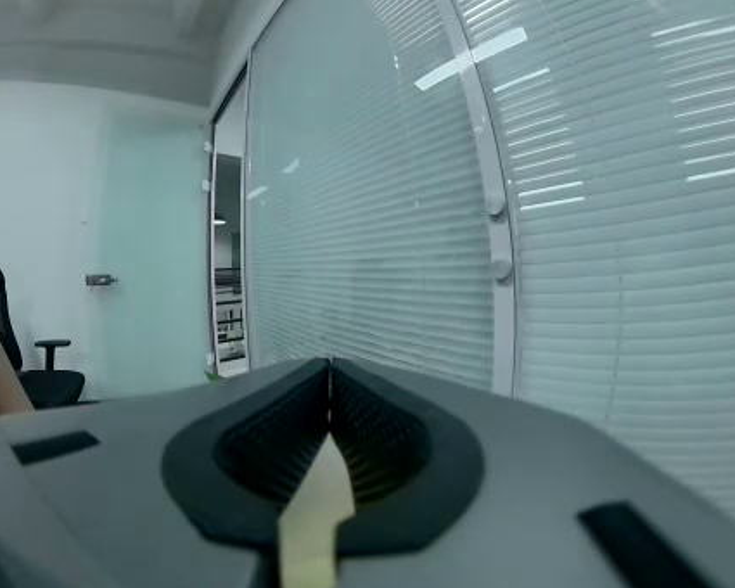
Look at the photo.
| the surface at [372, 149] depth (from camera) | 52.8 cm |
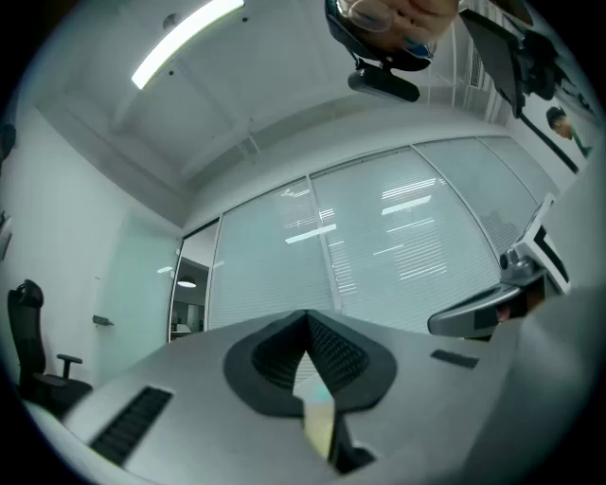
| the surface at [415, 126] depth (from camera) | 109.2 cm |
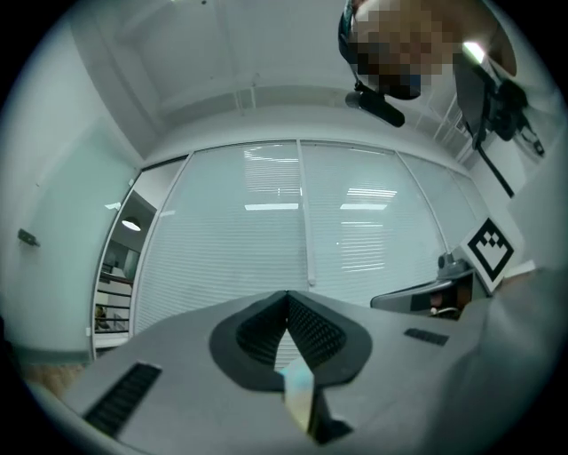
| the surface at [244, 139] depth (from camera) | 102.7 cm |
